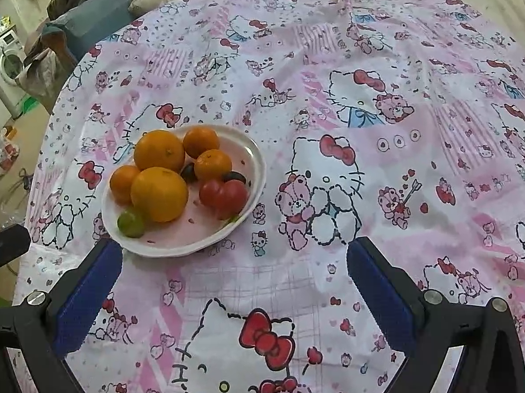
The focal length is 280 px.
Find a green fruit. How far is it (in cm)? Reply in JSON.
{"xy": [129, 222], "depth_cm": 26.1}
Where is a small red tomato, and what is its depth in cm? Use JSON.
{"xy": [209, 192], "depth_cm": 28.4}
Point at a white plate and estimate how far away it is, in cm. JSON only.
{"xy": [196, 230], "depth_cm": 27.7}
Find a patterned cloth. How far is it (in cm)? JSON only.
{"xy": [404, 124], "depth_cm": 28.9}
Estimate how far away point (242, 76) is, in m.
0.448
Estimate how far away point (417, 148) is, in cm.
26.1
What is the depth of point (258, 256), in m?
0.240
